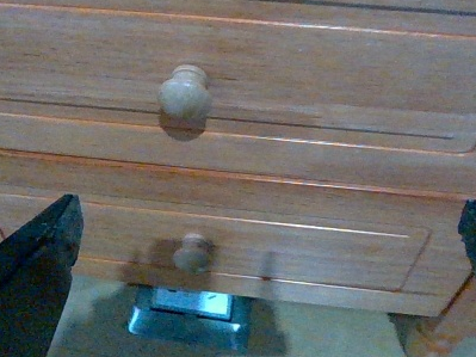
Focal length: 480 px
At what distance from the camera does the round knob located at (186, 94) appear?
Approx. 21.1 centimeters
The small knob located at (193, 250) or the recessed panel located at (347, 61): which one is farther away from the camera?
The small knob
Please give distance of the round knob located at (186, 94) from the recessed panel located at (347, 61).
Approx. 7.3 centimeters
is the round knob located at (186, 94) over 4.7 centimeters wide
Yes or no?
No
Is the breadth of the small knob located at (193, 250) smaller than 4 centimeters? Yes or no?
Yes
